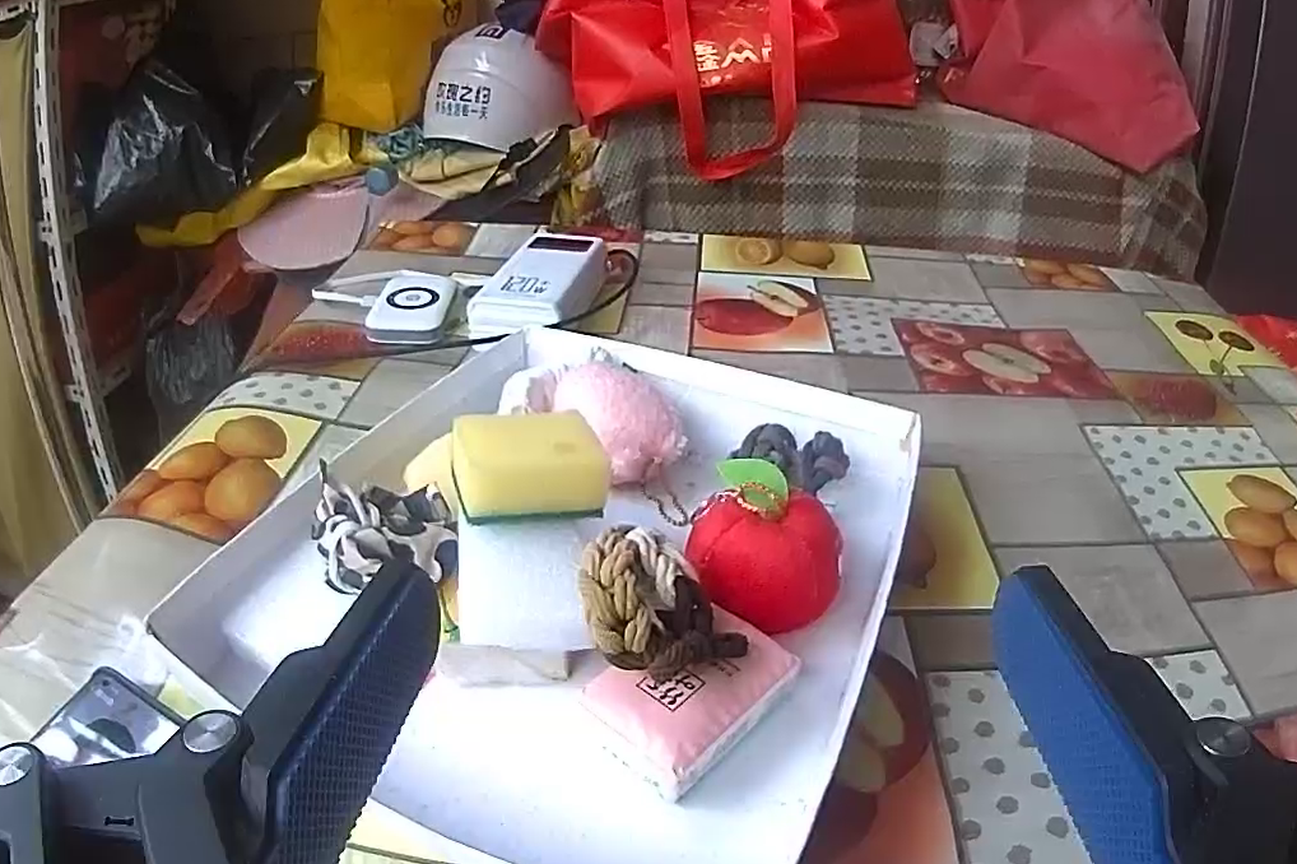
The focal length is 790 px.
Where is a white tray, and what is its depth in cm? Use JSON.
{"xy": [516, 786], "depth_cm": 23.9}
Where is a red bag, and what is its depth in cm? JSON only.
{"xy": [777, 4], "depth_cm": 74.3}
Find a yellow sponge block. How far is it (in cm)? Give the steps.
Location: (516, 464)
Edge pixels: (453, 468), (607, 460)
Apparent size = √((607 − 453)² + (468 − 460)²) = 154 px
Actual size ≈ 5.9 cm
Depth = focal length × actual size ÷ apparent size = 790 × 5.9 ÷ 154 = 30.3 cm
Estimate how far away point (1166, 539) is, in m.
0.384
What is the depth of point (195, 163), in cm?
82.0
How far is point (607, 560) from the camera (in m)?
0.259
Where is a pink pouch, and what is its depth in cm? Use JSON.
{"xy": [672, 723], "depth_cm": 24.0}
